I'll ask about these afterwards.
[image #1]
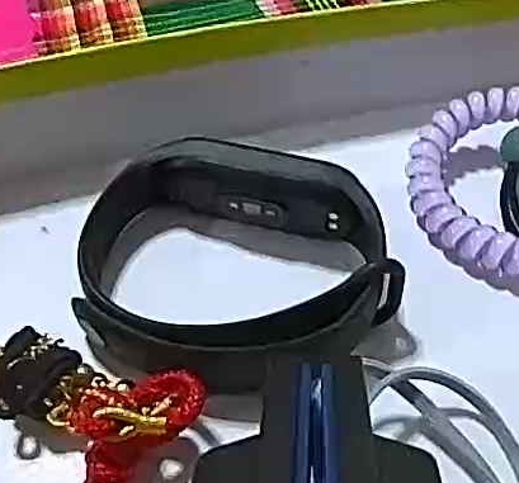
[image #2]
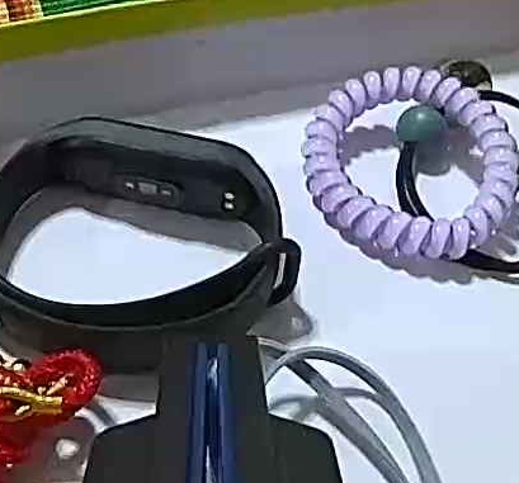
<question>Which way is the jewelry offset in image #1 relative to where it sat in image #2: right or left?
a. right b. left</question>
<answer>a. right</answer>
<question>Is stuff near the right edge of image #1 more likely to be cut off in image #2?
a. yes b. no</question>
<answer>b. no</answer>
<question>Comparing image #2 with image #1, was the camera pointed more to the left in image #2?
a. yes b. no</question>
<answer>b. no</answer>
